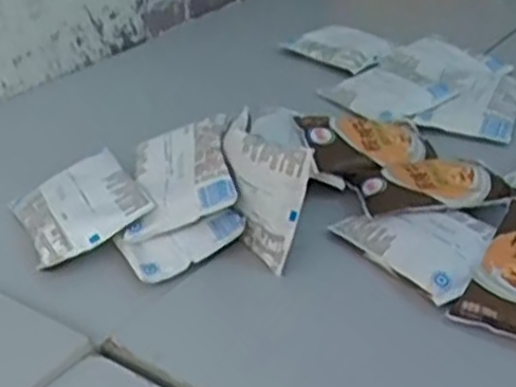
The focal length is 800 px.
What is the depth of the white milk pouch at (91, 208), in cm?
65.5
